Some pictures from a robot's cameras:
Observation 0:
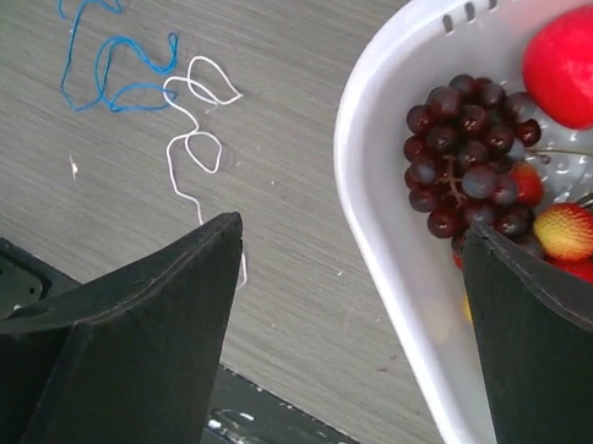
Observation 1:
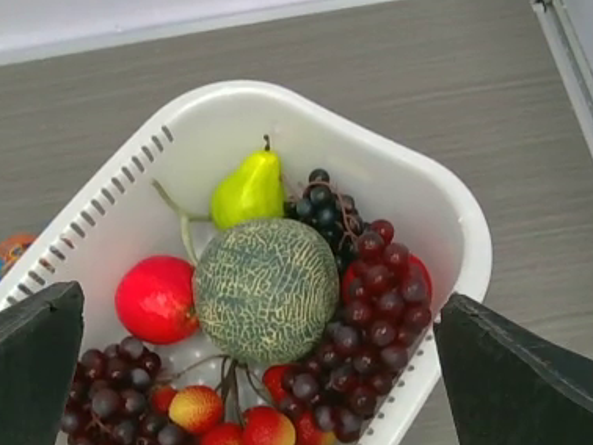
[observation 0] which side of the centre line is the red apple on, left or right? right
